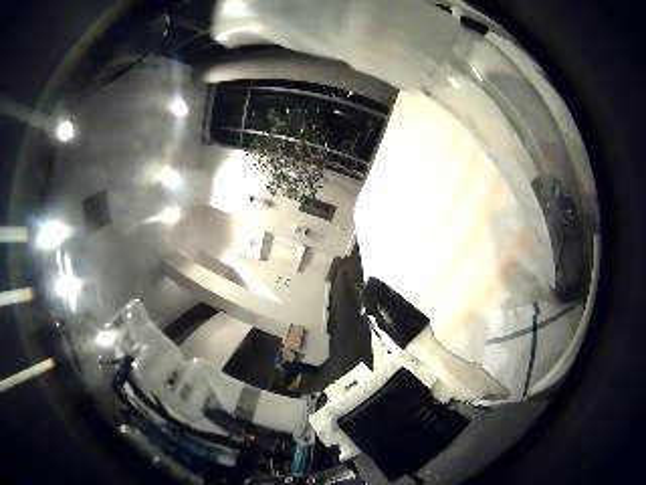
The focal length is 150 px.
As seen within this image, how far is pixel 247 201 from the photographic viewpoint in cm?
331.3

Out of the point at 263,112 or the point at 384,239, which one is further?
the point at 263,112

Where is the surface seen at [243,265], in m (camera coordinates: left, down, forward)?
(2.149, 0.766, 4.052)

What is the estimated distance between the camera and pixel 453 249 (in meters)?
0.169

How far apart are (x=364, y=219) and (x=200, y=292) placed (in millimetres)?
4040

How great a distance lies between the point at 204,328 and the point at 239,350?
1193 millimetres

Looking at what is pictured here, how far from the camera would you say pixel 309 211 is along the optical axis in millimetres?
3262

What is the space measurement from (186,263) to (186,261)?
0.281ft

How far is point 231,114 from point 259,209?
2511 millimetres

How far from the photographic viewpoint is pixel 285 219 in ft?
11.151

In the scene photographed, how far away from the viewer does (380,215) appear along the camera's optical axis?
0.511 metres

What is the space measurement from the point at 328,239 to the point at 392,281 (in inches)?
124.62

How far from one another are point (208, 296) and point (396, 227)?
159.40 inches

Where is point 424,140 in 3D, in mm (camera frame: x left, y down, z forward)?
(-272, -254, 306)

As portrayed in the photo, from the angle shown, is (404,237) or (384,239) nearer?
(404,237)

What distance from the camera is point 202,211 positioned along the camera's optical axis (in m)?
3.623

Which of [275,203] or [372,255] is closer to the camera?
[372,255]

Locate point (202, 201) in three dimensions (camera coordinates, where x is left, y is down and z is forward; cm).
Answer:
(307.9, -98.7, 340.4)

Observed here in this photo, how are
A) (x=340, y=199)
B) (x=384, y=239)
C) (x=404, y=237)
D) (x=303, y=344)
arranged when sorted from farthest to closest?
(x=340, y=199)
(x=303, y=344)
(x=384, y=239)
(x=404, y=237)

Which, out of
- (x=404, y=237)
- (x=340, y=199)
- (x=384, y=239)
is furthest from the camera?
(x=340, y=199)

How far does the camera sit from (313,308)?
341.9cm

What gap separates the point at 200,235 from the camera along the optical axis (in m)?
3.852

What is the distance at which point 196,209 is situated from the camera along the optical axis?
356.5 cm
